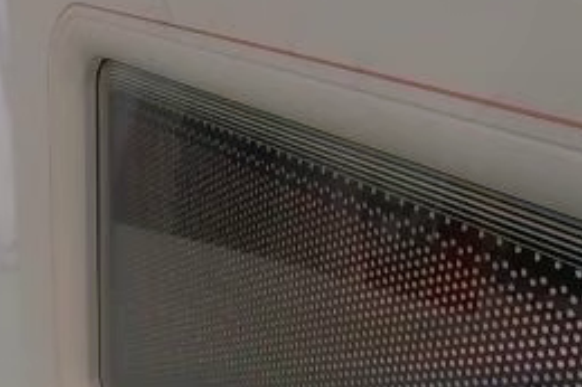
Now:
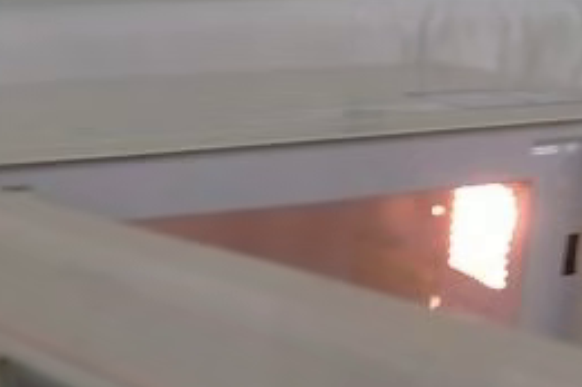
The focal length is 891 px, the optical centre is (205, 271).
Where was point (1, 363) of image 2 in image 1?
[100, 65]
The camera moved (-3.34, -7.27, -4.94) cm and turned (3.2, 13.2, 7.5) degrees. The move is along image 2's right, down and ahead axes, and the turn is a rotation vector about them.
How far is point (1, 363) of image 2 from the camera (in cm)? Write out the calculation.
In image 1: (100, 65)
Lens distortion: small
Without the rotation = (100, 65) rotated by (-3.2, -13.2, -7.5) degrees = (-140, 136)
Disparity in y = 136 − 363 = -227 px
Pixels from centre = 136 − 271 = -135 px
Depth = (focal length × move down − pixels from centre × move ahead) / disparity = (891 × (-7.27) − (-135) × (-4.94)) / (-227) = (-6477.57 − 666.9) / (-227) = -7144.47 / (-227) = 31.5 cm
